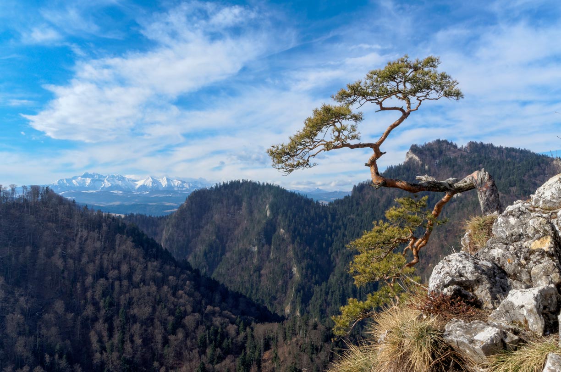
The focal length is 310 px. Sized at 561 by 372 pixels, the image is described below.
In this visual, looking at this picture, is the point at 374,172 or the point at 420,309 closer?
the point at 420,309

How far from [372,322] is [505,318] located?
3.75 meters

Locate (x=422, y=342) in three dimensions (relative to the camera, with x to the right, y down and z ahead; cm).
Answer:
(279, 308, 611)

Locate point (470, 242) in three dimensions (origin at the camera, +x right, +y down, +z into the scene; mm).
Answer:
(6738, 2000, 10992)

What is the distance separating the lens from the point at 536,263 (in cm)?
690

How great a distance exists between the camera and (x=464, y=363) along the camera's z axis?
5.93 meters

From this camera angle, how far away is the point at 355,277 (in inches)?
467

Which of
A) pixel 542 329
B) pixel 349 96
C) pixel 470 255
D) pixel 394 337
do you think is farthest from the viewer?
pixel 349 96

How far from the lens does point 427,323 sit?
6.34 metres

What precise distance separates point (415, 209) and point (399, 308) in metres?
5.67

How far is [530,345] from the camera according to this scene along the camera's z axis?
17.2 feet

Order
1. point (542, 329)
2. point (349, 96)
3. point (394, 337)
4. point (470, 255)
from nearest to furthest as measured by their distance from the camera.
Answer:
point (542, 329) → point (394, 337) → point (470, 255) → point (349, 96)

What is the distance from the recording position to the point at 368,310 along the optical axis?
13.1m

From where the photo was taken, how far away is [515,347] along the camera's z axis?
17.7ft

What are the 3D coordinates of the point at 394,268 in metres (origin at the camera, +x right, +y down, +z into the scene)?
(3.81, 2.76, 10.38)

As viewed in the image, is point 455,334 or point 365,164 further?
point 365,164

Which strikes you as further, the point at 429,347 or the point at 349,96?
the point at 349,96

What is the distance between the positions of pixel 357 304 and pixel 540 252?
5849 mm

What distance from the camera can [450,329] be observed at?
6176 millimetres

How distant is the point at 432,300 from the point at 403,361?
1.45 meters

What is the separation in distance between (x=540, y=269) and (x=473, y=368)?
2.80 metres

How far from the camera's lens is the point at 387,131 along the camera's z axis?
39.3 ft

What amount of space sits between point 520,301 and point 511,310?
0.82ft
